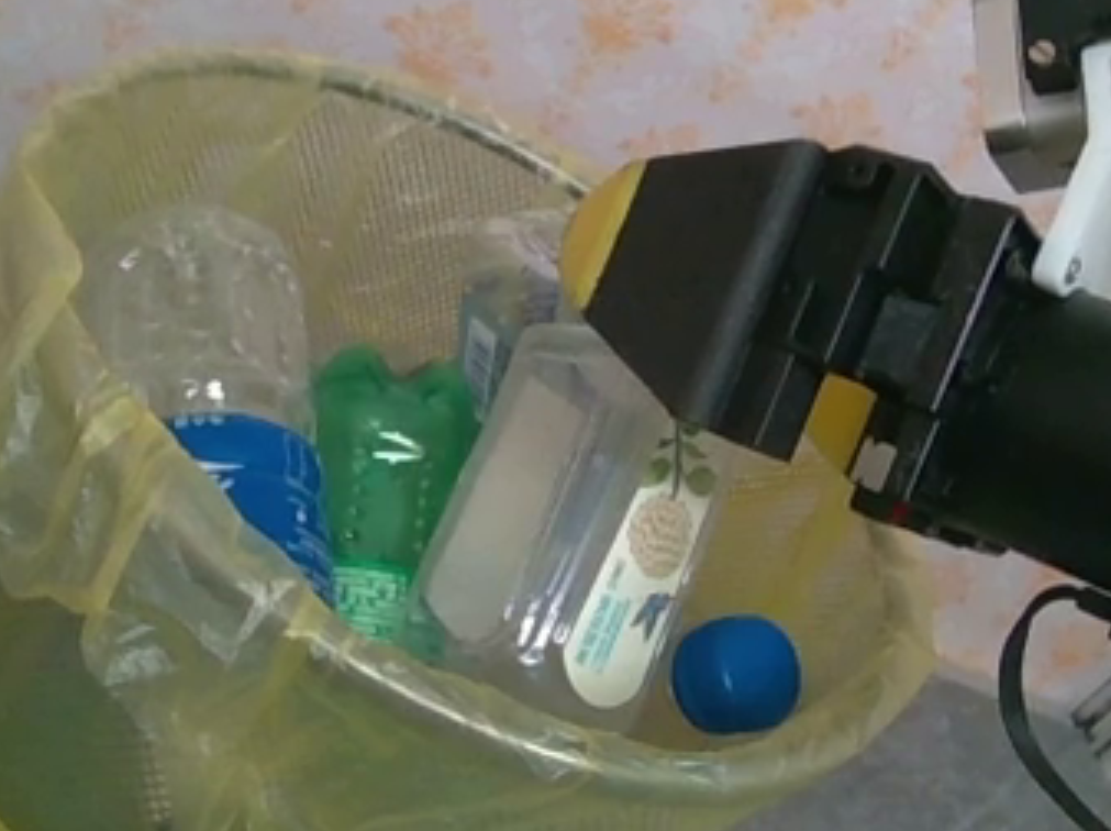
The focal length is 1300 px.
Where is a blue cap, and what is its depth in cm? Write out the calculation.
Position in the image: (740, 677)
Endpoints: (670, 674), (799, 674)
Apparent span = 799 − 670 = 129 px
Physical span ≈ 3.3 cm
Distance from the camera = focal length × physical span ÷ apparent span = 1300 × 3.3 ÷ 129 = 33.3 cm
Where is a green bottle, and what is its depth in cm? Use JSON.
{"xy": [370, 479], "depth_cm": 38.0}
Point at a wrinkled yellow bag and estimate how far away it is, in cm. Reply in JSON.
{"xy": [28, 578], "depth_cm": 23.9}
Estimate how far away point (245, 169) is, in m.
0.42
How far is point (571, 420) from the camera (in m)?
0.35
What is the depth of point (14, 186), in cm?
28.0
